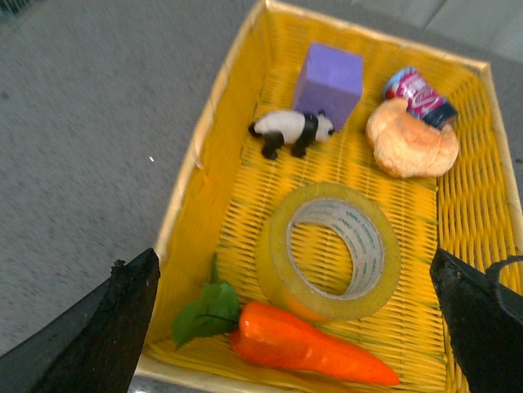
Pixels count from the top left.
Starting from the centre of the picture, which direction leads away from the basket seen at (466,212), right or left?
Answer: left
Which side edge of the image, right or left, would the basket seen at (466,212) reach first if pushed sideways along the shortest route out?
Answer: right
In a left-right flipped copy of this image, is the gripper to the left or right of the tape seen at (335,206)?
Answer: right
